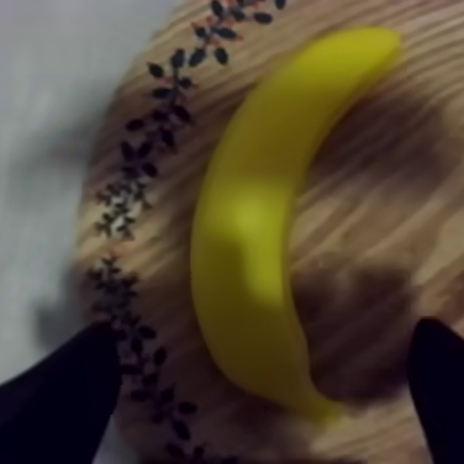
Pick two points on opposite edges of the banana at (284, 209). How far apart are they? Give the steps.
True size ≈ 12.2 cm
Opposite edges: (255, 394), (310, 45)
Size in the image = √((310 - 255)² + (394 - 45)²) = 353 px
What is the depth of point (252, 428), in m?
0.176
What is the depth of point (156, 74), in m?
0.174
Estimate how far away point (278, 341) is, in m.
0.153
